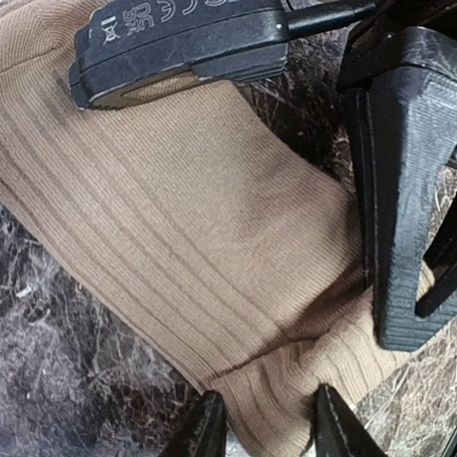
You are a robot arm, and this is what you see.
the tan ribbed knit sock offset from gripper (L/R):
Left by 0.02 metres.
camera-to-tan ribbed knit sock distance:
0.10 metres.
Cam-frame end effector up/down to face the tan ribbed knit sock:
Up.
